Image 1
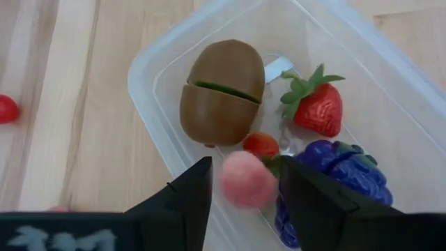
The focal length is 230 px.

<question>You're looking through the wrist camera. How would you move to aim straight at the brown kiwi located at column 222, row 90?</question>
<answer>11 mm to the left, 31 mm up</answer>
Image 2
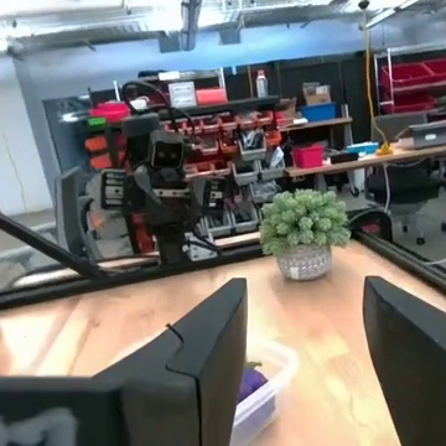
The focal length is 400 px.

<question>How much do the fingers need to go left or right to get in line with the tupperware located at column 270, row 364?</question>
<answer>6 mm to the left</answer>
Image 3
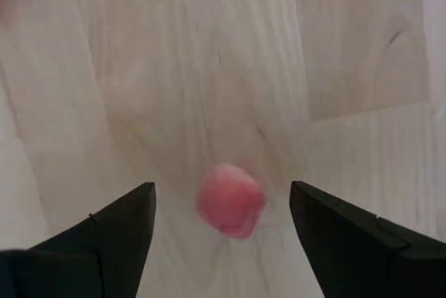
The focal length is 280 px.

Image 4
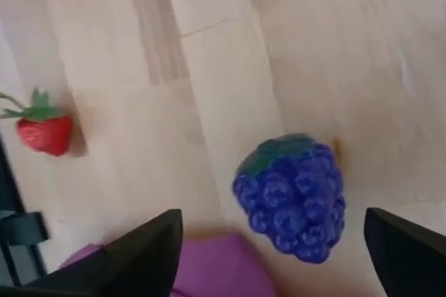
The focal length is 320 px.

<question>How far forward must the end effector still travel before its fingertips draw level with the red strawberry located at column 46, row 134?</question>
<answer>102 mm</answer>
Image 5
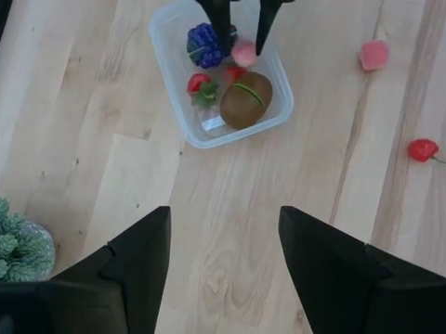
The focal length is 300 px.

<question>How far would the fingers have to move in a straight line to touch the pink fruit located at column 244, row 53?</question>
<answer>281 mm</answer>
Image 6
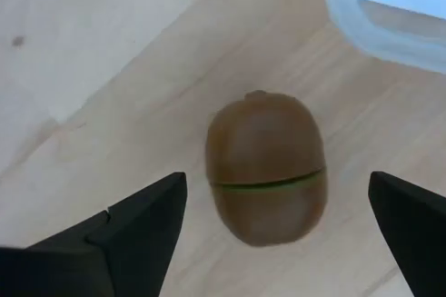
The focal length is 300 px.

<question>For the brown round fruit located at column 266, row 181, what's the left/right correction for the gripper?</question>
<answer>5 mm to the left</answer>
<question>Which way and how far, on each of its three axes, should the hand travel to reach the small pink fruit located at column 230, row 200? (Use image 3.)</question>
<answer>3 mm to the right, 3 mm down, 1 mm back</answer>
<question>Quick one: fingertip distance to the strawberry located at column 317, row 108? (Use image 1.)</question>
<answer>58 mm</answer>
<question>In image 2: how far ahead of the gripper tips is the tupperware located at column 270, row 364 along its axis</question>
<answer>222 mm</answer>
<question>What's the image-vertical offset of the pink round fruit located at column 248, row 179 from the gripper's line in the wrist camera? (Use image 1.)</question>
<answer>8 mm down</answer>
